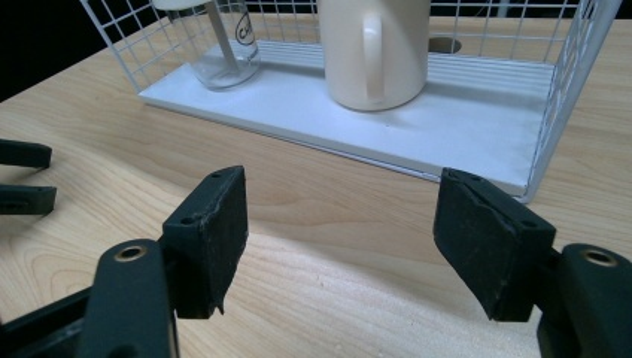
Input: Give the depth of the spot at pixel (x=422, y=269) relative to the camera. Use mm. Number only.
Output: 180
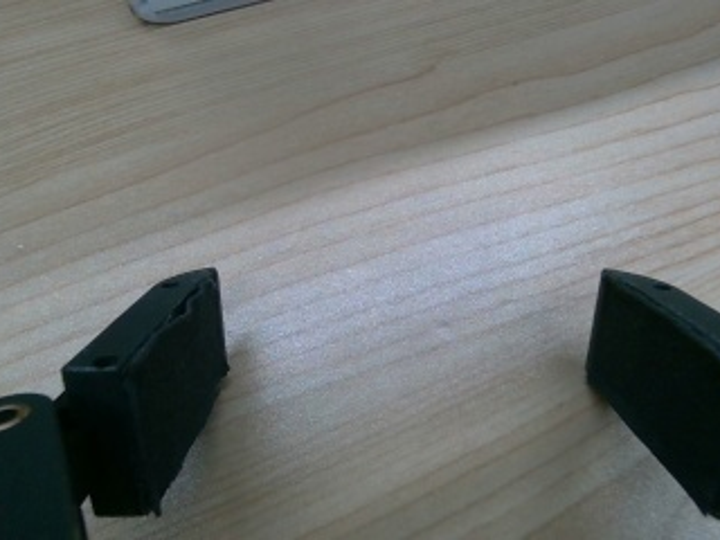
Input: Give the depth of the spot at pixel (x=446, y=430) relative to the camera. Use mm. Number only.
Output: 97
